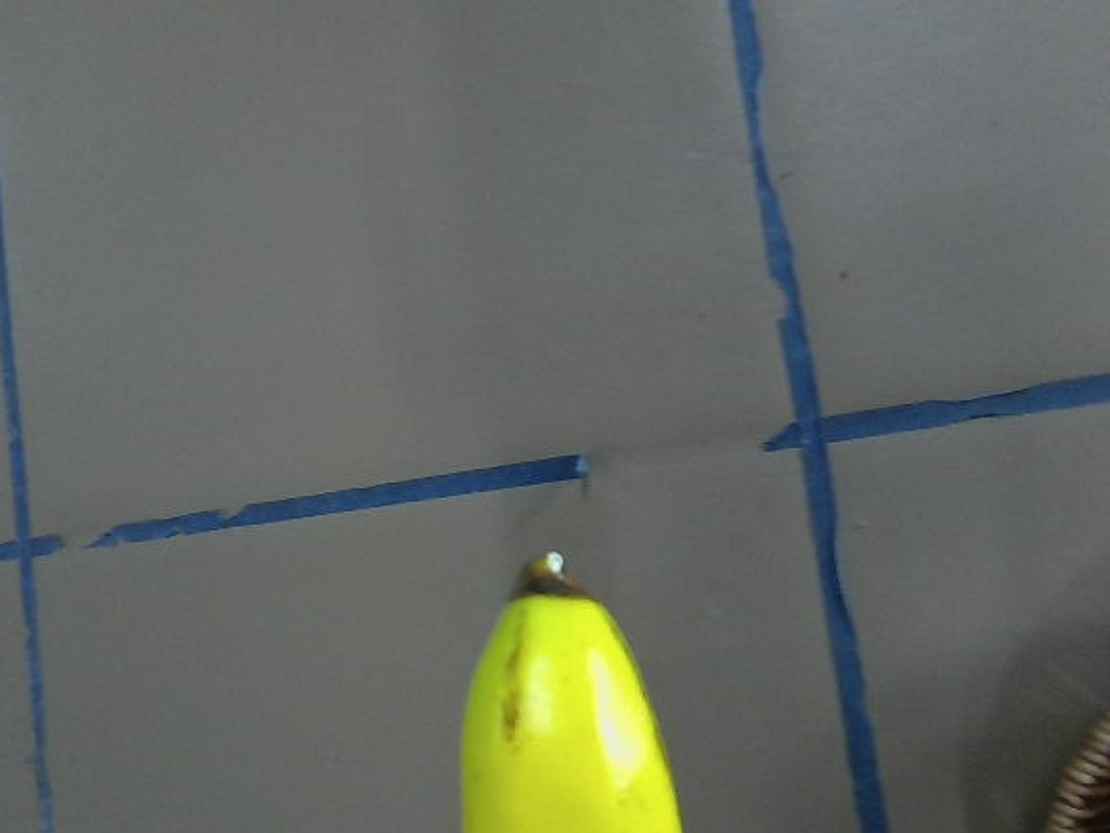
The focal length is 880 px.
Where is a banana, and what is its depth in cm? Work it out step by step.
Location: (571, 814)
Opposite edges: (462, 743), (659, 734)
Apparent span = √((659 - 462)² + (743 - 734)²) = 197 px
Actual span ≈ 3.0 cm
Distance from the camera = focal length × actual span / apparent span = 880 × 3.0 / 197 = 13.4 cm
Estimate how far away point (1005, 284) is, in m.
0.319
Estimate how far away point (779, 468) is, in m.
0.342
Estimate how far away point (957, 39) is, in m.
0.328
